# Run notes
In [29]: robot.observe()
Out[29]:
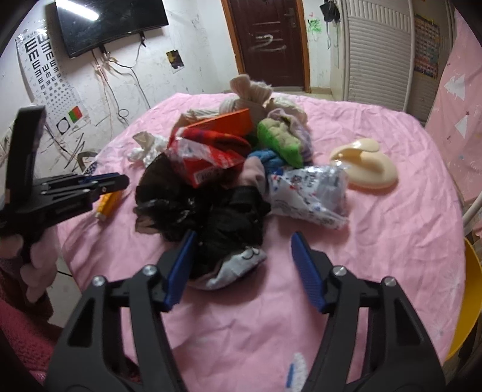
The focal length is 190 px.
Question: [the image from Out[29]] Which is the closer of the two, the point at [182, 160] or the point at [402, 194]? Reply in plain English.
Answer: The point at [182, 160] is nearer.

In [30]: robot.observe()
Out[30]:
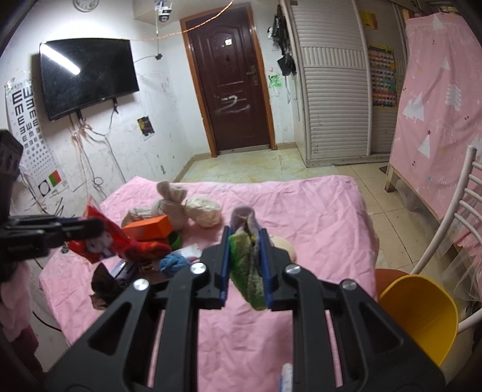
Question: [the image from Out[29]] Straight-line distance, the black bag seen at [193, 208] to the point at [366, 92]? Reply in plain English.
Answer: About 1910 mm apart.

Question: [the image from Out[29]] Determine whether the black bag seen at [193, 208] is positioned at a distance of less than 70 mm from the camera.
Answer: No.

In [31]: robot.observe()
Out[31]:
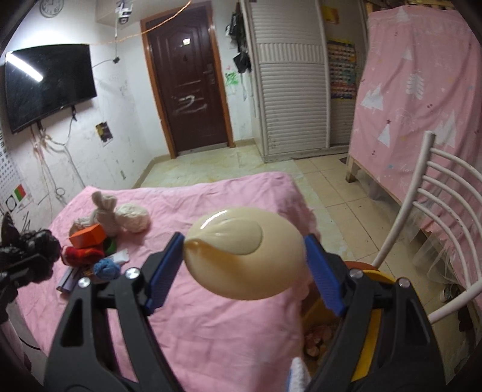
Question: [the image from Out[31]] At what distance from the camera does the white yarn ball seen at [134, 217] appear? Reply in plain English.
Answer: The white yarn ball seen at [134, 217] sits about 233 mm away.

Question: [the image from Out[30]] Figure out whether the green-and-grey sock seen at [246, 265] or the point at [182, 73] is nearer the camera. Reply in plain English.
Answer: The nearer one is the green-and-grey sock seen at [246, 265].

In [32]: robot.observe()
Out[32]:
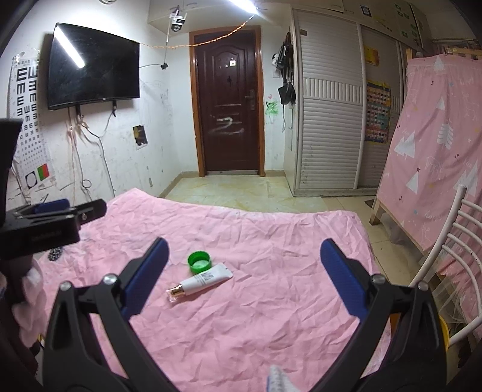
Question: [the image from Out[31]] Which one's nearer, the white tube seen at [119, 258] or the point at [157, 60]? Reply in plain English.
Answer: The white tube seen at [119, 258] is nearer the lens.

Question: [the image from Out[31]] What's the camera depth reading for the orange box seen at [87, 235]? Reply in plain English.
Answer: About 187 mm from the camera.

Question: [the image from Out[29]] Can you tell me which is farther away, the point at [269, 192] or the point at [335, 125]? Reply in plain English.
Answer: That's the point at [335, 125].

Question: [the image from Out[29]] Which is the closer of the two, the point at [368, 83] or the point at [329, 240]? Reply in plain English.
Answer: That's the point at [329, 240].

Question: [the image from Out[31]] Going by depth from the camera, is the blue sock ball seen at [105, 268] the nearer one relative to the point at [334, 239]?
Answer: Yes.

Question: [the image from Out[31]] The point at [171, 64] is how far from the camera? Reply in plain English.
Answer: 1758 mm from the camera.

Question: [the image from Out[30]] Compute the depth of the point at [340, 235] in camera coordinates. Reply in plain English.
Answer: Roughly 195 mm from the viewpoint.

